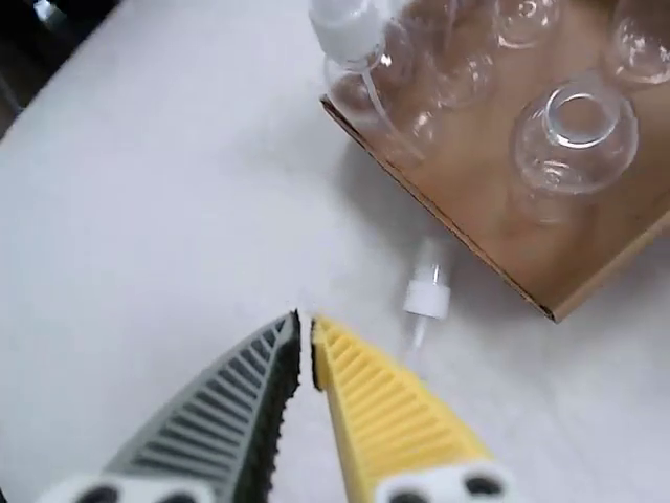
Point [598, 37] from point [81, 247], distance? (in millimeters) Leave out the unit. 367
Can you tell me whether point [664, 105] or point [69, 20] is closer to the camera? point [664, 105]
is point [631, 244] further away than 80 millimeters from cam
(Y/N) Y
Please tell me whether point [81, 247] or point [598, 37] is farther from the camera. point [81, 247]
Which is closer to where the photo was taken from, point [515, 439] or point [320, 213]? point [515, 439]
